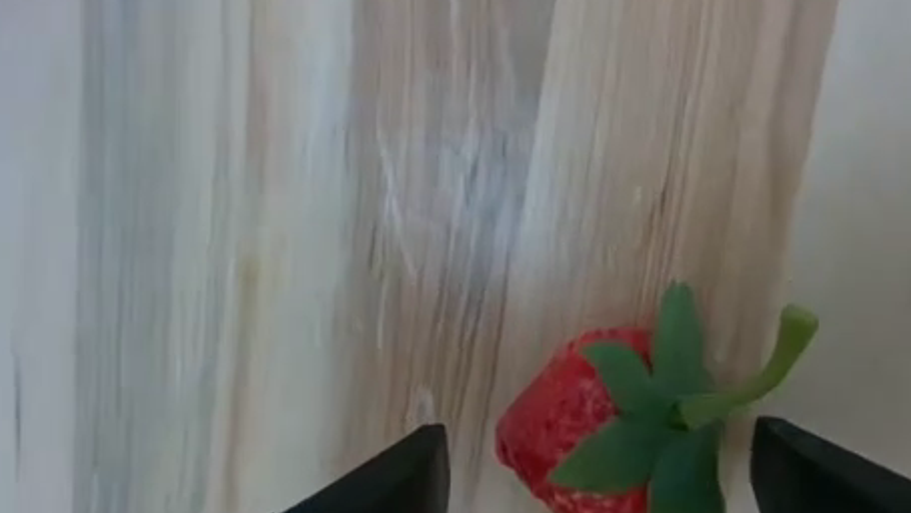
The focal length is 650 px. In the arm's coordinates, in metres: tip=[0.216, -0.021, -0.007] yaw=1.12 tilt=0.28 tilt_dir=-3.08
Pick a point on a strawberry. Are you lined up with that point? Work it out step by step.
Strawberry: at (607, 431)
Going straight down, the gripper lands at: (596, 450)
Gap right in the picture ≈ 0.002 m
Gap up in the picture ≈ 0.005 m
Picture right, in the arm's axes = (cos(yaw), sin(yaw)) = (cos(1.12), sin(1.12)) = (0.436, 0.900)
Picture up, in the arm's axes = (-sin(yaw), cos(yaw)) = (-0.900, 0.436)
Move = gap right * picture right + gap up * picture up = 0.002 * (0.436, 0.900) + 0.005 * (-0.900, 0.436) = (-0.004, 0.004) m
Goal = tip + move = (0.216, -0.021) + (-0.004, 0.004) = (0.212, -0.017) m
Length of the move = sqrt((-0.004)^2 + 0.004^2) = 0.006 m
Lined up (within 0.02 m)? 0.006 < 0.02, so yes
